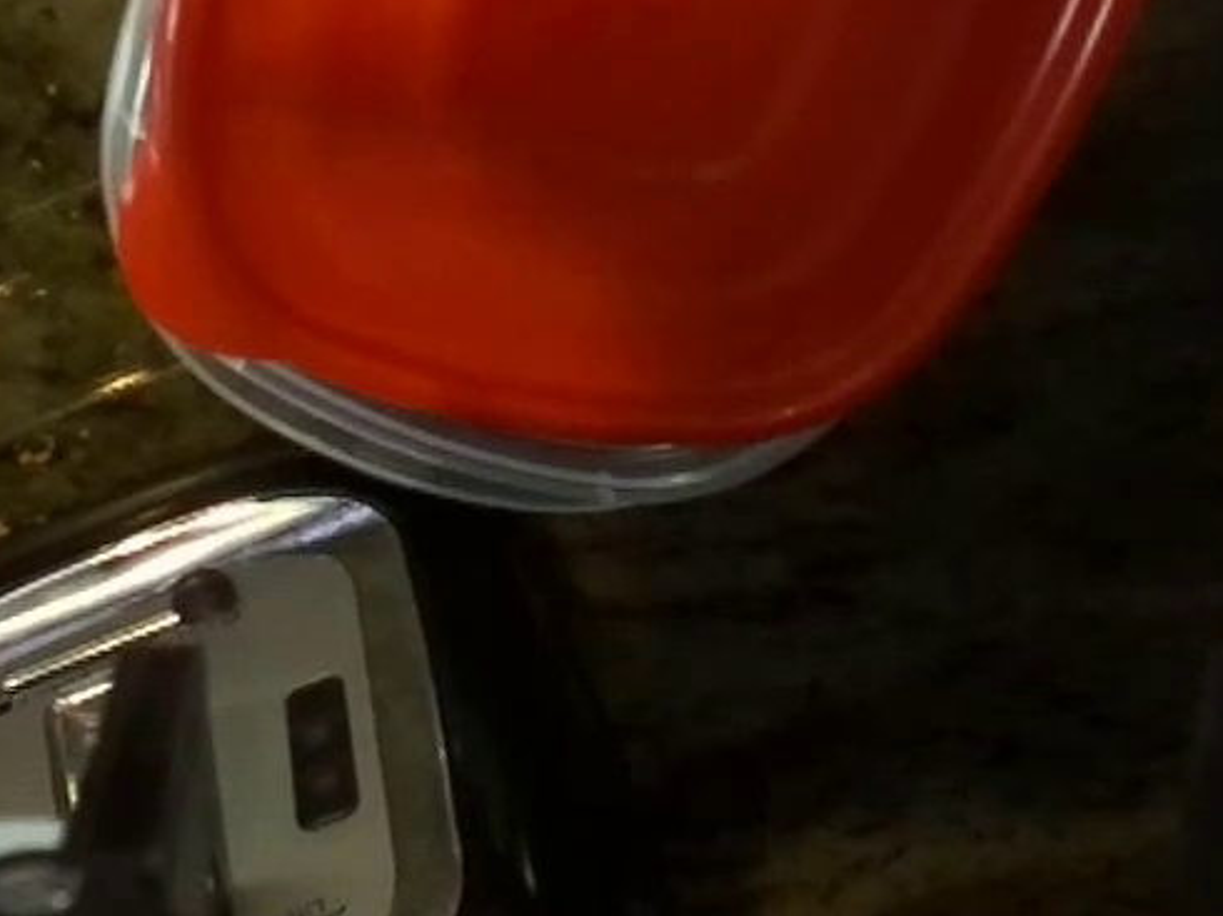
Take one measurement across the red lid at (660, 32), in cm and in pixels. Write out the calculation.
True span ≈ 15.5 cm
Endpoints: (163, 32), (1121, 32)
Span in pixels = 1121 − 163 = 958 px
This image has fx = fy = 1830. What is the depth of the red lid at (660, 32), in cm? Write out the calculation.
Distance = focal length × true span / span in pixels = 1830 × 15.5 / 958 = 29.6 cm
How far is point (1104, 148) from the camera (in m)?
0.430
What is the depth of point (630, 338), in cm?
31.9
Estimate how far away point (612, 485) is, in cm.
35.0
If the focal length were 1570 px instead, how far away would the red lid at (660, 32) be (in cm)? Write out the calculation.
Distance = focal length × true span / span in pixels = 1570 × 15.5 / 958 = 25.4 cm
